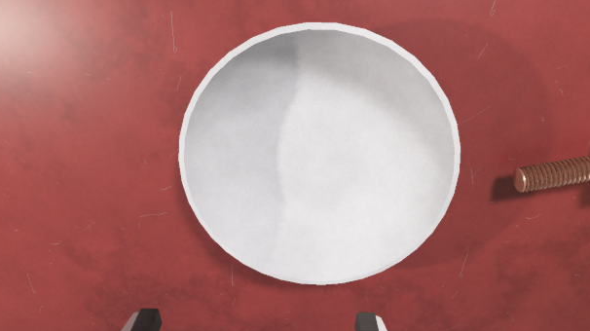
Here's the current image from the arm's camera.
> Along the gripper's axis, how far is the bolt ahead of the jaws? Answer in a sentence.
The remaining forward travel before the fingers are even with the bolt is 10.1 centimetres.
> Left of the end effector or right of it, where's the bowl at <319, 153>? Answer in a sentence.
With the gripper as reference, the bowl sits to the right.
> Find: distance between gripper tips and the point at <162, 281>. Answer in a sentence.
The distance separating the point at <162, 281> from the fingertips is 20.7 centimetres.
